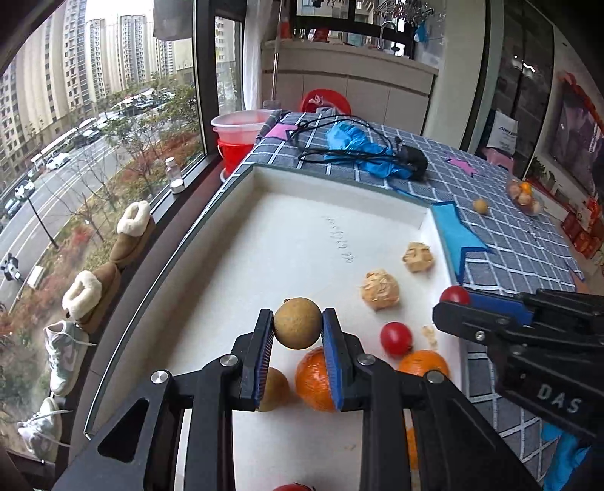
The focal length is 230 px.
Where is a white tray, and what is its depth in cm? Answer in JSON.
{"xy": [265, 244], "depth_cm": 20.5}
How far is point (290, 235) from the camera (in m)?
0.216
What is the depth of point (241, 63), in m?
1.184
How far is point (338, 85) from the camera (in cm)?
117.5
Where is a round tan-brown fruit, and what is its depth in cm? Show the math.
Location: (298, 321)
Endpoints: (296, 297), (299, 349)
Size in pixels = √((299 − 296)² + (349 − 297)²) = 52 px
True size ≈ 2.6 cm
Depth = focal length × true size ÷ size in pixels = 230 × 2.6 ÷ 52 = 11.5 cm
